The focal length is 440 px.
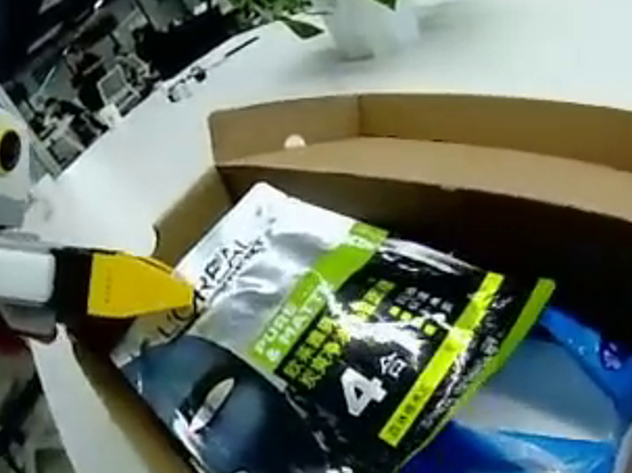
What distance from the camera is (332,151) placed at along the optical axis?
31.1 centimetres

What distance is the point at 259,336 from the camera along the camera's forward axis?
6.50 inches

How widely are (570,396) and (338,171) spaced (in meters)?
0.145

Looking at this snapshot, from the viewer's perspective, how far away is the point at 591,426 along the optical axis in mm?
108

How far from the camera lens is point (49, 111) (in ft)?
16.457

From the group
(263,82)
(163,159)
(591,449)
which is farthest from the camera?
(263,82)

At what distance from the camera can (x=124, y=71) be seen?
508.7 centimetres

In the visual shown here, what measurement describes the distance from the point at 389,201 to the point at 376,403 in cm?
9.7

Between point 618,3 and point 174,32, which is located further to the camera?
point 174,32

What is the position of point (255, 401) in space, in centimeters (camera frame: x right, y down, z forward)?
(-2.3, 5.8, 14.8)

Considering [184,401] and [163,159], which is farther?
[163,159]

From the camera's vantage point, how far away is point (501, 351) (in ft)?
0.421

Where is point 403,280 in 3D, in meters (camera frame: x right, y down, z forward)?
(0.032, 0.016, 0.158)

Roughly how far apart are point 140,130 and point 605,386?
45.38 inches

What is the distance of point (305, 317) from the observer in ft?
0.531

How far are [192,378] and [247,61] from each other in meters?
1.037

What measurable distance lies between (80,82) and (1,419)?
5.091 metres

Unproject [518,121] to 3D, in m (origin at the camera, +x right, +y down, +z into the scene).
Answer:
(0.138, -0.085, 0.279)

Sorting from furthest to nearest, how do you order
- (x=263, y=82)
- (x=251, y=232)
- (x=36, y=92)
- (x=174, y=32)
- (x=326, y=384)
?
(x=36, y=92)
(x=174, y=32)
(x=263, y=82)
(x=251, y=232)
(x=326, y=384)

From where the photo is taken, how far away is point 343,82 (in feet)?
1.963

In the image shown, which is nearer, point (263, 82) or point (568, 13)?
point (568, 13)

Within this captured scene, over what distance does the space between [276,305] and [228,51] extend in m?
1.405

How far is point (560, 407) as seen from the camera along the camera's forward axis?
0.386 ft
